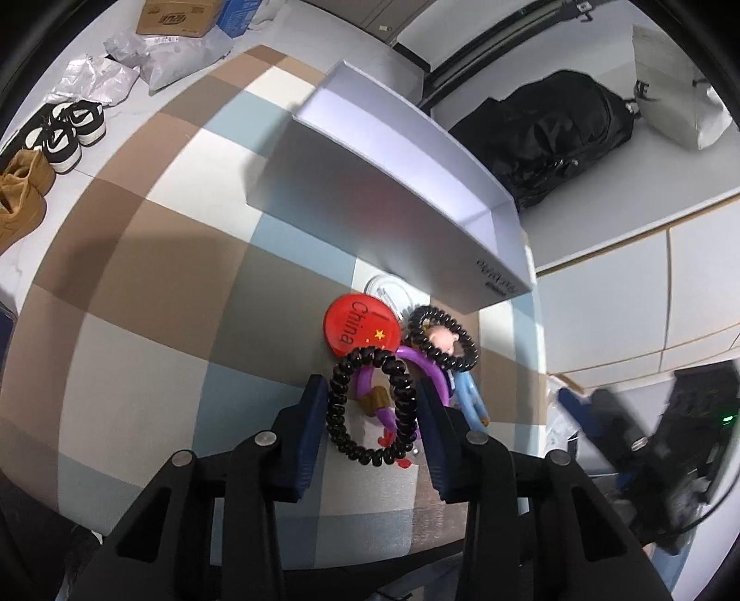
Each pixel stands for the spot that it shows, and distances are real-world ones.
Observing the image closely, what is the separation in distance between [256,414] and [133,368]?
0.059 meters

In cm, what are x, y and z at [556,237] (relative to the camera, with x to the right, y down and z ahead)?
(35.4, -14.7, 44.1)

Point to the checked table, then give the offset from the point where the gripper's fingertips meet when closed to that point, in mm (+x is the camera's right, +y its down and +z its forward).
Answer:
(162, 287), offset (-91, -47, -29)

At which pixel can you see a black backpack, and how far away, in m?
[550,134], 0.342 m

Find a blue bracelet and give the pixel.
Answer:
(471, 400)

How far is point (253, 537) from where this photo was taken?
4.1 cm

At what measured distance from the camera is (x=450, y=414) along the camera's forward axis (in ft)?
0.303

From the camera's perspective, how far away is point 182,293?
107 mm

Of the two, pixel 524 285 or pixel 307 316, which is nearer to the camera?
pixel 307 316

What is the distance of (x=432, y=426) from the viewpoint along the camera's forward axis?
0.089 meters

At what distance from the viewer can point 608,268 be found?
0.398 m

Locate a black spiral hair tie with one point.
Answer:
[367, 407]

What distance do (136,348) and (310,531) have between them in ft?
0.381

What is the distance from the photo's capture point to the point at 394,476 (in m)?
0.145

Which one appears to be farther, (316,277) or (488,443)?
(316,277)

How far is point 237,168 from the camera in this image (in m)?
0.137

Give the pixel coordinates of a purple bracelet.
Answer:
[426,370]

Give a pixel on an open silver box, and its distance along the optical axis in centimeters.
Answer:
[370,184], 12.0 centimeters

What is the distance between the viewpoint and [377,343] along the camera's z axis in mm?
151

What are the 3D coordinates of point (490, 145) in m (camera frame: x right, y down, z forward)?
(0.230, -0.323, 0.438)

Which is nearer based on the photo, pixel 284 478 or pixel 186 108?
pixel 284 478

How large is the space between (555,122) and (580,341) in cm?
65.1

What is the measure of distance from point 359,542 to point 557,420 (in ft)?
4.931
